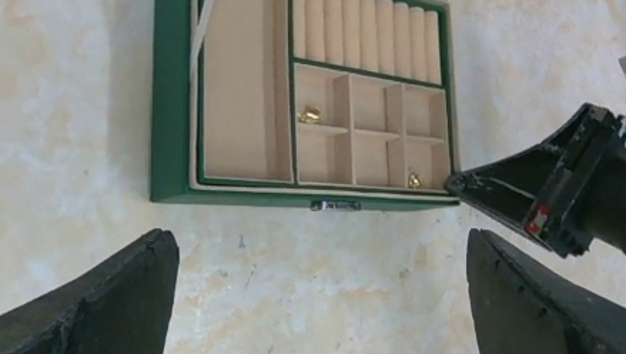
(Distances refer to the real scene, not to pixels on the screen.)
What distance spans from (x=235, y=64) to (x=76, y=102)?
0.342 ft

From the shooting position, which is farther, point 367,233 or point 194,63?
point 367,233

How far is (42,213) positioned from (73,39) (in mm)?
113

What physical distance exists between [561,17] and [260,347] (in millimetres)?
507

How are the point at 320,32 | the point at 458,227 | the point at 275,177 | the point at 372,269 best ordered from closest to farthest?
the point at 275,177 → the point at 320,32 → the point at 372,269 → the point at 458,227

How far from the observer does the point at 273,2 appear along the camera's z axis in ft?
1.381

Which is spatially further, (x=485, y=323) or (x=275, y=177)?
(x=275, y=177)

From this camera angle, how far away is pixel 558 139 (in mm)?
426

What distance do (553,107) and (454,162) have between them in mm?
241

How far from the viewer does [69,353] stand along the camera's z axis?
3.39 inches

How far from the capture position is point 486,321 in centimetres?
13.1

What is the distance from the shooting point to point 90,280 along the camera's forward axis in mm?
108

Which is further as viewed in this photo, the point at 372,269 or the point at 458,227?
the point at 458,227

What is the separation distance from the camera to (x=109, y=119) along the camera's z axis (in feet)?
1.321

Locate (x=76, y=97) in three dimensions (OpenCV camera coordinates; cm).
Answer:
(-15.1, -5.1, 39.2)

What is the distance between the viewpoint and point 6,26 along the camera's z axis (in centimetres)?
37.3

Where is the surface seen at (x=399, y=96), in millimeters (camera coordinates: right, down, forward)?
(66, -62, 469)

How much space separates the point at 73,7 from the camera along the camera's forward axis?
0.397 metres

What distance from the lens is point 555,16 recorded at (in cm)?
68.8

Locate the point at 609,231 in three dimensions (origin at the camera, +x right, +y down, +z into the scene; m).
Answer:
(0.191, 0.035, 0.394)

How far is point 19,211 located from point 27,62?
0.302 ft

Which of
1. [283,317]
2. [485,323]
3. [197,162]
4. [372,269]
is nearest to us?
[485,323]

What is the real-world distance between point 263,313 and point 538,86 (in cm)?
39.8
